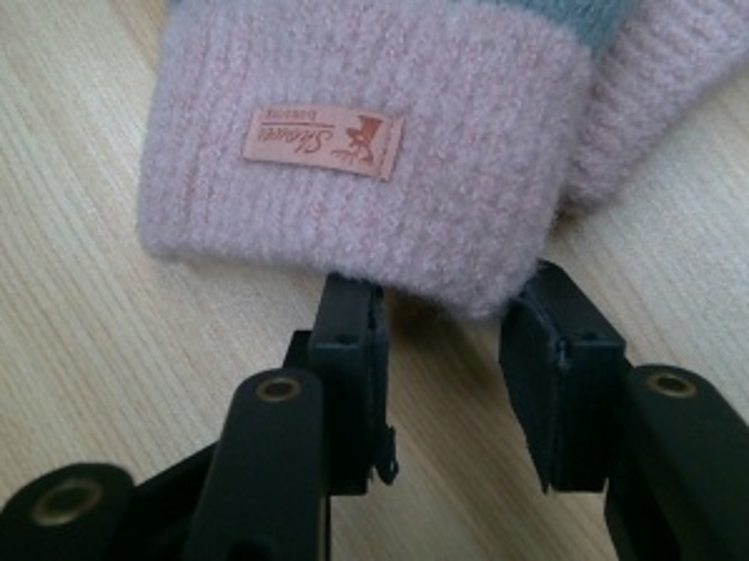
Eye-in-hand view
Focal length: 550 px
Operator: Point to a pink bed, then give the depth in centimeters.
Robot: This photo doesn't show any pink bed.
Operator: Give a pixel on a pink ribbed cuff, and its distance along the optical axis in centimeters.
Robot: (366, 199), 9.6 cm
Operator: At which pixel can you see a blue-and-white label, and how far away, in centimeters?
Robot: There isn't a blue-and-white label in this view.
